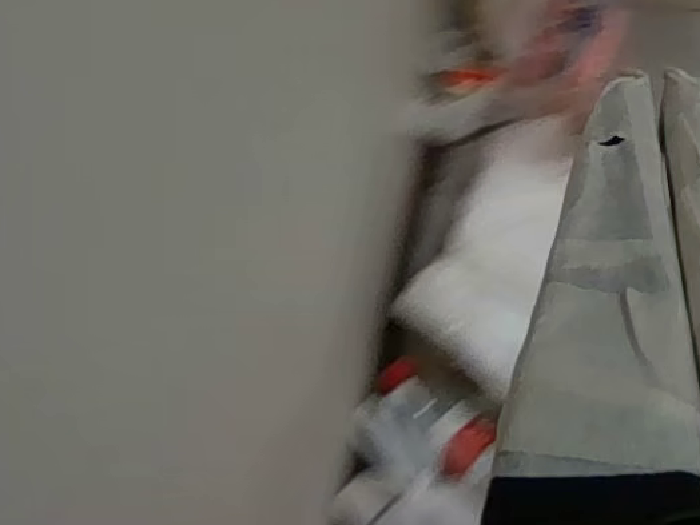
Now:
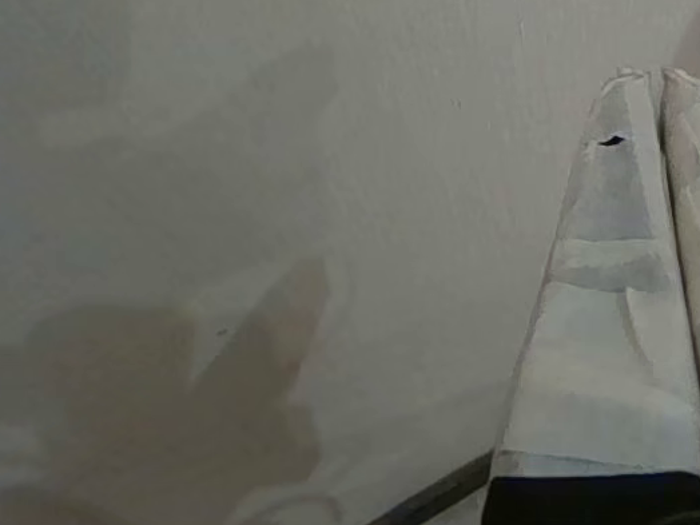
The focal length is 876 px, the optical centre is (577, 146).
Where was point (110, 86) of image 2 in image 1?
out of view
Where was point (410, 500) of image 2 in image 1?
out of view
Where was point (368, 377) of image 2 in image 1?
out of view
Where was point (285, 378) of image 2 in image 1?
out of view
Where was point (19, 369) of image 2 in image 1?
out of view
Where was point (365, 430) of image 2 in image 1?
out of view
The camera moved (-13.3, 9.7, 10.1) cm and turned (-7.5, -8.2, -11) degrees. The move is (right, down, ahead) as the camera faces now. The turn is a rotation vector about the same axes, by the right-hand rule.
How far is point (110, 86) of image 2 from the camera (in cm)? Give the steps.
In image 1: out of view, so can't triangulate
Estimated depth: about 23.9 cm
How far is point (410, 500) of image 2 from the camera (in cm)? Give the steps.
In image 1: out of view, so can't triangulate
Estimated depth: about 68.2 cm
